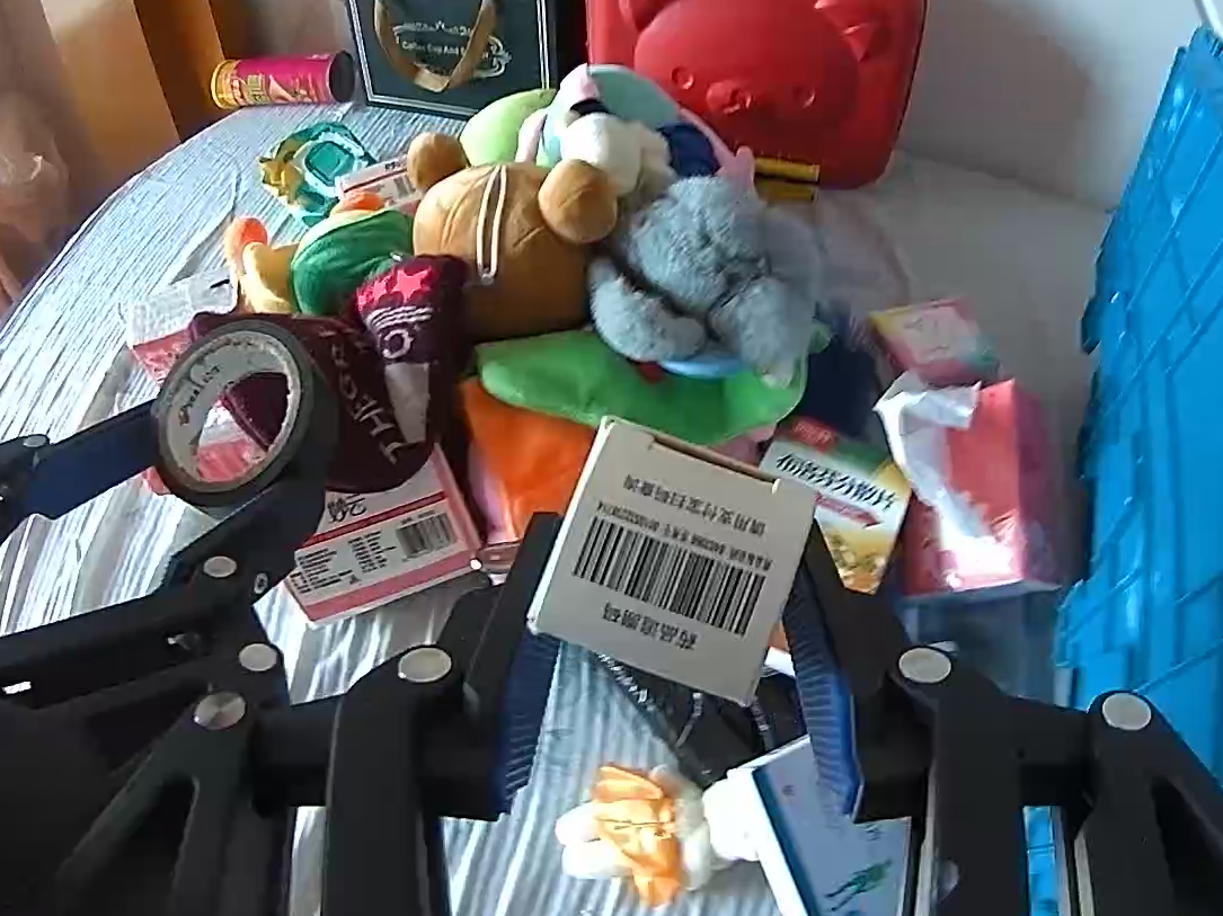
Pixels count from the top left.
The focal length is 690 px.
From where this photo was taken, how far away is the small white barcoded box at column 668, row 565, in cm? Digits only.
8.1
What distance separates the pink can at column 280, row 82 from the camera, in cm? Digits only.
73.1
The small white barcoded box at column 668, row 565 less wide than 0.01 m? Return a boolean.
False
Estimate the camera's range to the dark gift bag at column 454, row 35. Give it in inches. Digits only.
25.4
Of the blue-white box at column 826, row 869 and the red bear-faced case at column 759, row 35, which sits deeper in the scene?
red bear-faced case
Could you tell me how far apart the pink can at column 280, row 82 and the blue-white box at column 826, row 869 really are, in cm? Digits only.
94.5
